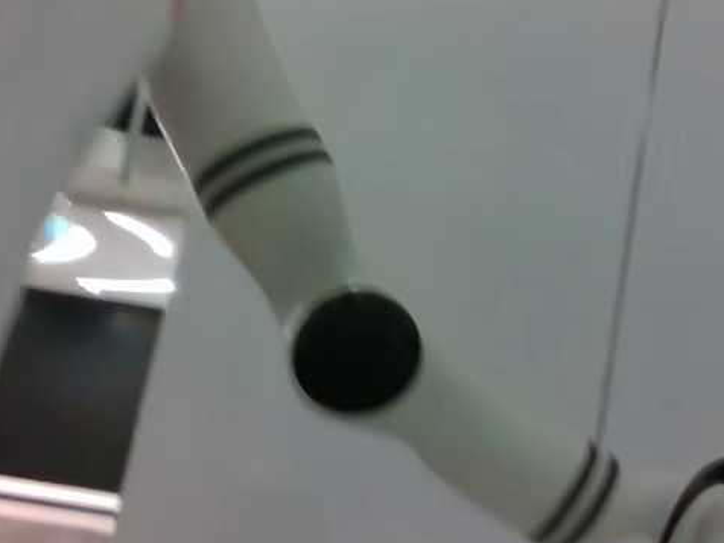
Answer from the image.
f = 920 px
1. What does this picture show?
It shows a blurry close view of a pale robot arm with a black joint cap in front of a light grey surface.
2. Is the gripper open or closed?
Can't tell; no gripper fingers are visible.
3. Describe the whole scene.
A pale robot arm with a round black joint cap and pairs of dark bands runs diagonally across the view, in front of a light grey panelled surface with a thin seam. On the left, there is a dark panel below a shiny area with bright reflections. The picture is somewhat blurry, and a dark curved cable-like shape shows at the lower right edge.
4. Which one's nearer, the spot at x=688, y=58 or the spot at x=321, y=371? Tell me briefly.
The spot at x=321, y=371, by the look of it.
5. What's the depth to the white robot arm link at x=365, y=352, in mm? Tell me briefly.
The depth is 439 millimetres.
